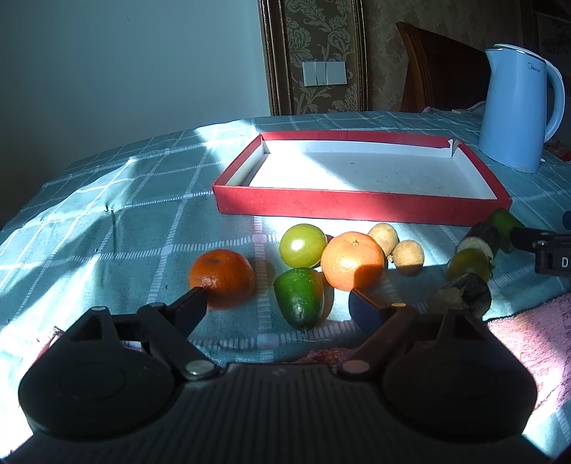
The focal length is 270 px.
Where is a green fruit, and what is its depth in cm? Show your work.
Pixel: (298, 289)
Opposite edges: (294, 268), (309, 329)
Size in pixels = √((309 - 294)² + (329 - 268)²) = 63 px
Actual size ≈ 3.9 cm
Depth = focal length · actual size / size in pixels = 270 · 3.9 / 63 = 16.7 cm
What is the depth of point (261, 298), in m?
0.19
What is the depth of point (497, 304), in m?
0.14
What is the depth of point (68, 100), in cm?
61.4
